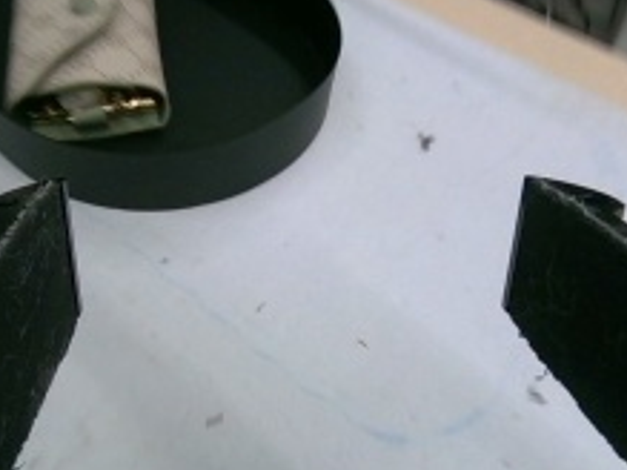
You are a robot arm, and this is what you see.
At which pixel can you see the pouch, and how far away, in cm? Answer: x=78, y=41, 24 cm
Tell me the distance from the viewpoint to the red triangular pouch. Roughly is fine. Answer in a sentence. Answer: I can't spot any red triangular pouch.
